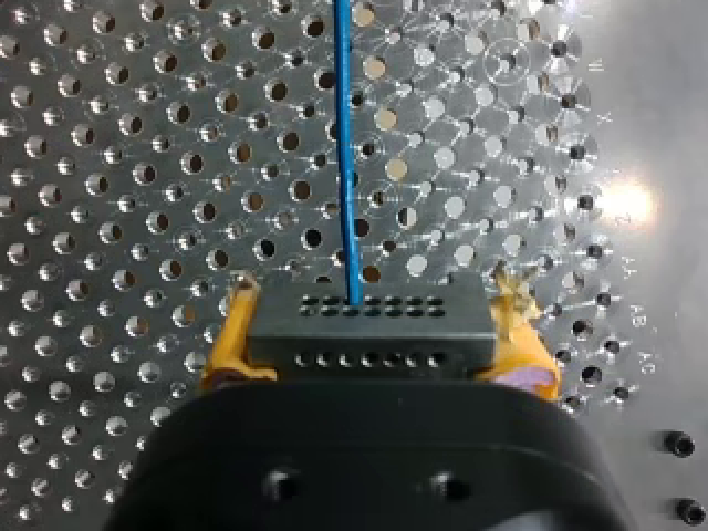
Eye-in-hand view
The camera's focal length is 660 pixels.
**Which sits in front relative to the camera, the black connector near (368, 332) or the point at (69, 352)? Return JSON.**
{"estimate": "black connector near (368, 332)"}

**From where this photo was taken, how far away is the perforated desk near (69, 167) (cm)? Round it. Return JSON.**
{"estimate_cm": 28}

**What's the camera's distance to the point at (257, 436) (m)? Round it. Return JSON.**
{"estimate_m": 0.08}

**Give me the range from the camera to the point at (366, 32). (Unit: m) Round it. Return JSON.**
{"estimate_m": 0.26}

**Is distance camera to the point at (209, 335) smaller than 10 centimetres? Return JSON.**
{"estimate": false}

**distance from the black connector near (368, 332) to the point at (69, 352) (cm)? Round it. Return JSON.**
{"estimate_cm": 21}

